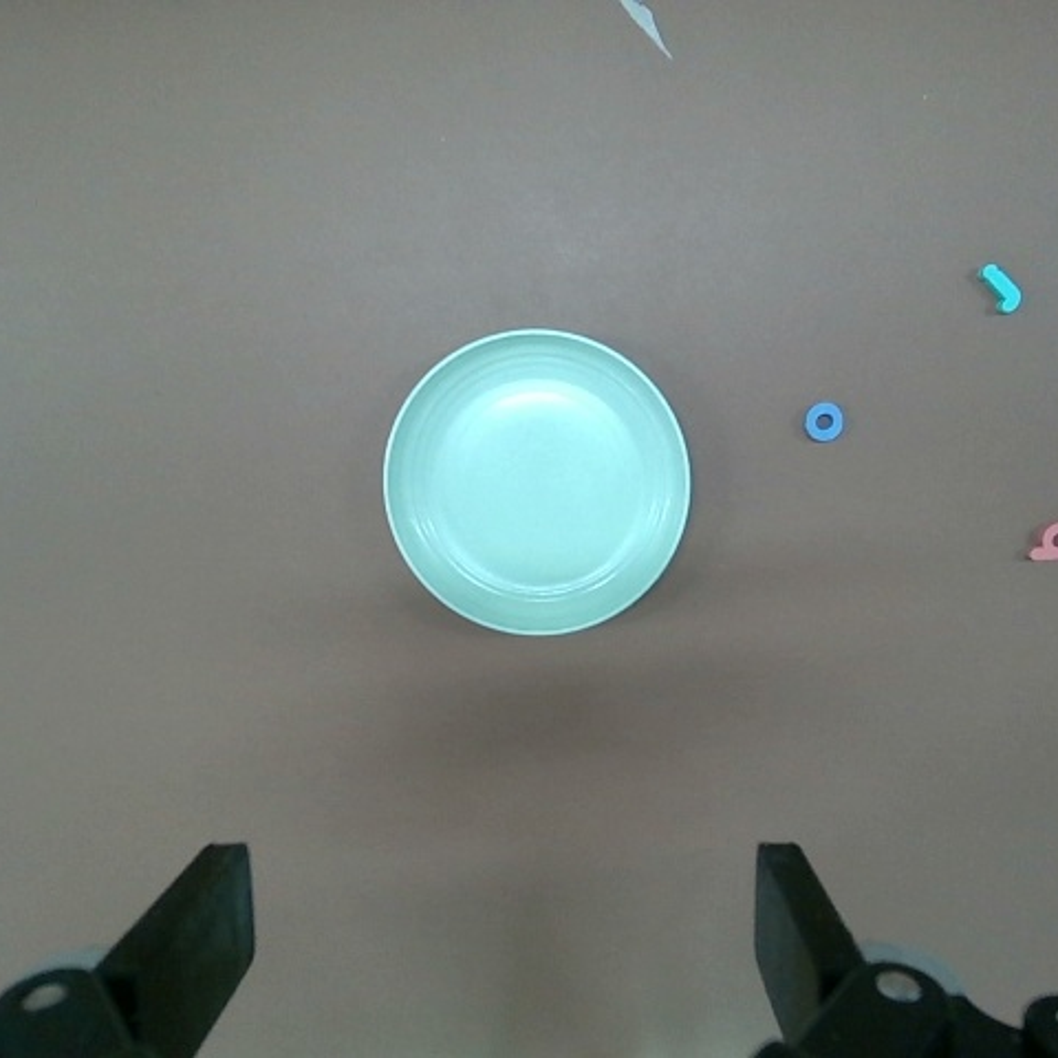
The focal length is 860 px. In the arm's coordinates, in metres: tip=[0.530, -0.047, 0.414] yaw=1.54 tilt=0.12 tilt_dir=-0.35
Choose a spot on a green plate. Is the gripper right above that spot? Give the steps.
Green plate: at (536, 479)
Where the gripper would land: (569, 503)
Gap right in the picture ~ -0.022 m
Gap up in the picture ~ 0.016 m
Picture right, in the arm's axes = (cos(yaw), sin(yaw)) = (cos(1.54), sin(1.54)) = (0.031, 1.000)
Picture up, in the arm's axes = (-sin(yaw), cos(yaw)) = (-1.000, 0.031)
Move = gap right * picture right + gap up * picture up = -0.022 * (0.031, 1.000) + 0.016 * (-1.000, 0.031) = (-0.017, -0.022) m
Target = tip + move = (0.530, -0.047) + (-0.017, -0.022) = (0.513, -0.069) m
Length of the move = sqrt((-0.017)**2 + (-0.022)**2) = 0.028 m
Lined up (within 0.02 m)? 0.028 >= 0.02, so no
